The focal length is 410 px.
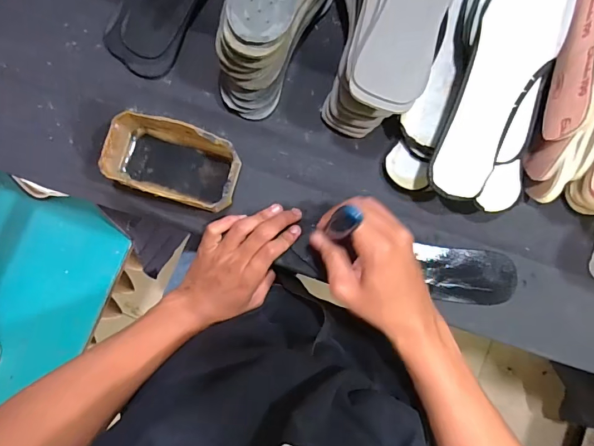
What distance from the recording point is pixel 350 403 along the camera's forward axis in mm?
336

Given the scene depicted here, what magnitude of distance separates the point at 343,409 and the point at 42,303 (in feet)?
2.000

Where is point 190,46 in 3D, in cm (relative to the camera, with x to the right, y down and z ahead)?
(-11.9, -19.7, 45.1)

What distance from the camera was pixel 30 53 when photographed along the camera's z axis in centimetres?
43.9

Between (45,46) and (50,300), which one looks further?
(50,300)

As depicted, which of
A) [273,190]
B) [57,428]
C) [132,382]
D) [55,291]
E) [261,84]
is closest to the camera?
[57,428]

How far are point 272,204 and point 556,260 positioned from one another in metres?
0.328

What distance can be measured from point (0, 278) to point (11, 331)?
96 mm

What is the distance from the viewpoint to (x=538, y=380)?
130.5 cm

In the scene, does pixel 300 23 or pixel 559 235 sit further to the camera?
pixel 559 235

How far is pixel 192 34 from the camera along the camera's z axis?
1.475 ft

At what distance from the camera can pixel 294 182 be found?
1.539 feet

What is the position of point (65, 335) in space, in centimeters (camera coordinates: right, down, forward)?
(-40.8, 19.8, 69.7)

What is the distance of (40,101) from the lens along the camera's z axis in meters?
0.445

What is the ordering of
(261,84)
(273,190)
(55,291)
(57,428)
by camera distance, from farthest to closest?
(55,291)
(273,190)
(261,84)
(57,428)

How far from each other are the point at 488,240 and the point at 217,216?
12.12 inches

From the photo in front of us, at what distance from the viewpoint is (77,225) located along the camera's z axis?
2.266 ft

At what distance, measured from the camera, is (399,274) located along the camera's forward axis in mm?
352

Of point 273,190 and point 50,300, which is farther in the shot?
point 50,300

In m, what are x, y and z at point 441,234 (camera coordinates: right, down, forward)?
(0.163, 0.013, 0.477)

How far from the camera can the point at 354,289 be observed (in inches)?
14.24

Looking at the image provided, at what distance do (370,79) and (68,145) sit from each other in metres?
0.331

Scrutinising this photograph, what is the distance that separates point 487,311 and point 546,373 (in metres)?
1.041
